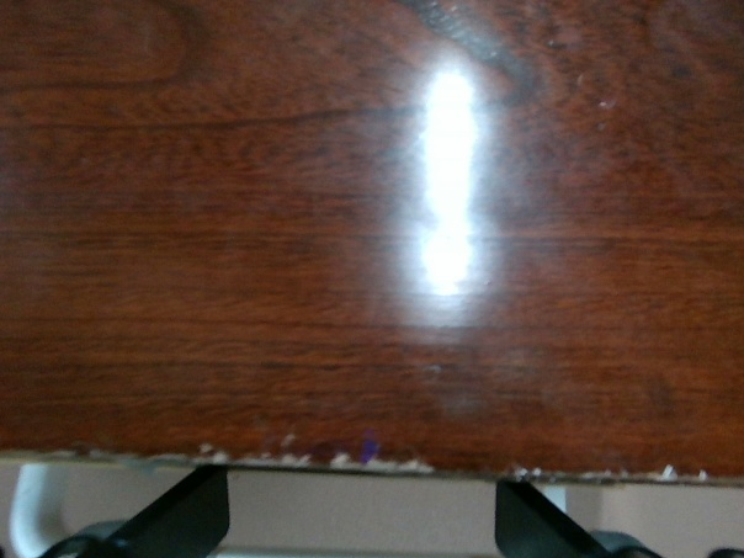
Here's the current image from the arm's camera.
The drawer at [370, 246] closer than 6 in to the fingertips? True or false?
True.
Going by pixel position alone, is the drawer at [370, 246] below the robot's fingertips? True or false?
False.
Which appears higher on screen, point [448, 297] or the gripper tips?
Point [448, 297].
